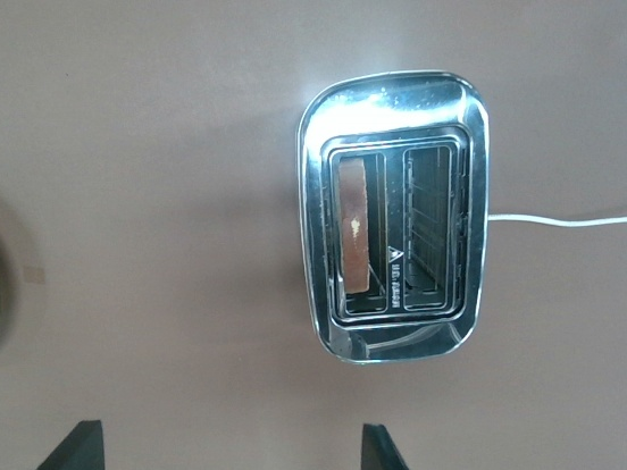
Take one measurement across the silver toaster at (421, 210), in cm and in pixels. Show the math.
Physical size ≈ 21.7 cm
Endpoints: (329, 86), (481, 290)
Size in pixels = √((481 − 329)² + (290 − 86)²) = 254 px
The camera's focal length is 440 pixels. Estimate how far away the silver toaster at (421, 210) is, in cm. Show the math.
Distance from the camera = focal length × physical size ÷ size in pixels = 440 × 21.7 ÷ 254 = 37.6 cm
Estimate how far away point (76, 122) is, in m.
0.531
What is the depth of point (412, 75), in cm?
33.8
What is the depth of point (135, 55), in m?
0.505
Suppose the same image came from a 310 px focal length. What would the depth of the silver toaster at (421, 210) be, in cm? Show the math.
Distance from the camera = focal length × physical size ÷ size in pixels = 310 × 21.7 ÷ 254 = 26.5 cm
